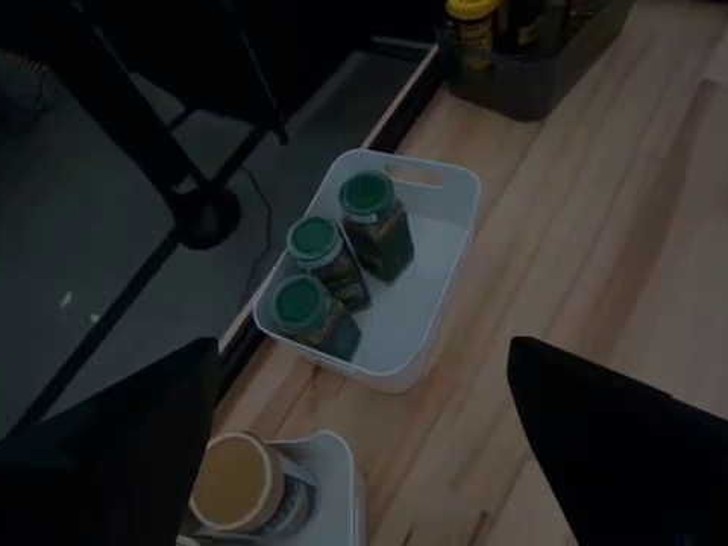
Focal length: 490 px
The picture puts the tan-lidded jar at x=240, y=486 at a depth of 0.3m.
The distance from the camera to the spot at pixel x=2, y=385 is 1.5m.
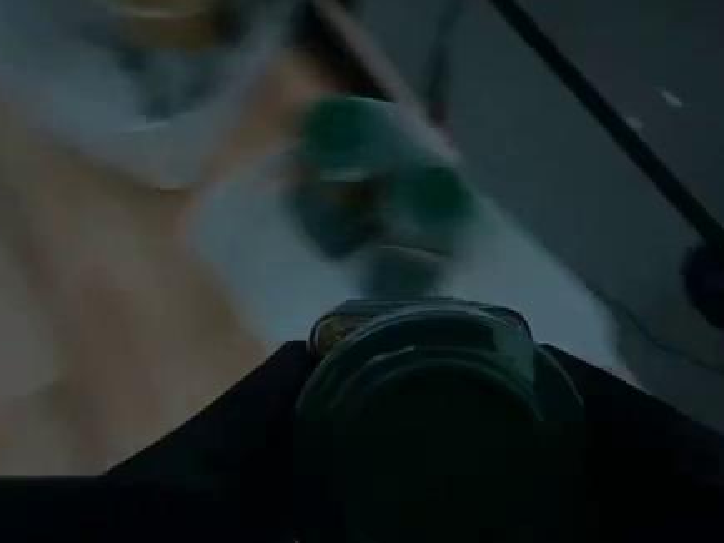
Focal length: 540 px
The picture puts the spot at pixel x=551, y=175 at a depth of 1.4m.
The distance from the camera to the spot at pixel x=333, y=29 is 0.4m.
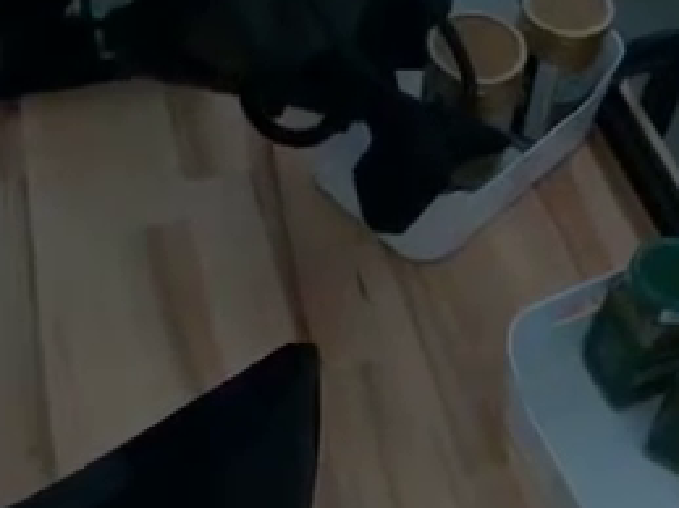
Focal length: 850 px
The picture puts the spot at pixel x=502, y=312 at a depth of 0.5m.
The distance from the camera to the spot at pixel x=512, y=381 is 0.4m.
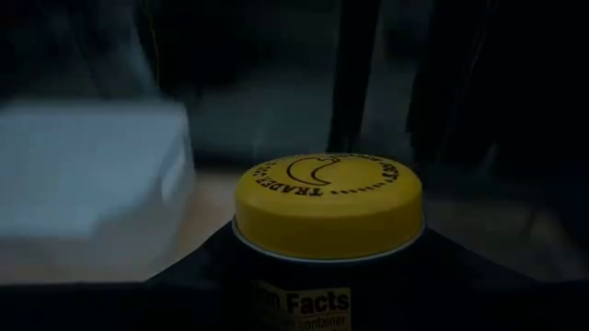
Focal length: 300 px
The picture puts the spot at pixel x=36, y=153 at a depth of 0.3m.
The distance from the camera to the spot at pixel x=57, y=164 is 0.3m.
